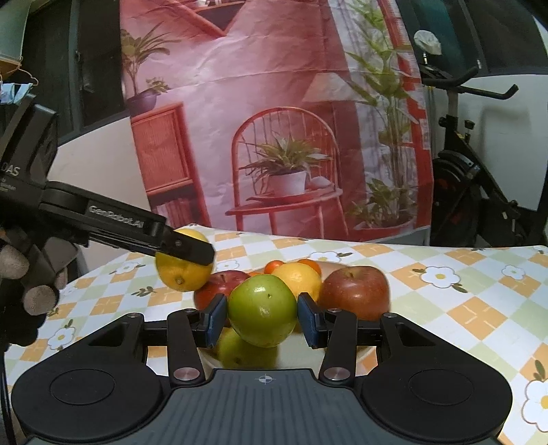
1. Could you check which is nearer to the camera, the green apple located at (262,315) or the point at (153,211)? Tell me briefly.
The green apple located at (262,315) is nearer.
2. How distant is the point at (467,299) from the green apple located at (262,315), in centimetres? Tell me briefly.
Close to 24.4 cm.
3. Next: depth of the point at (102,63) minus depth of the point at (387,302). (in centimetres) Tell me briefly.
Depth difference is 80.9 cm.
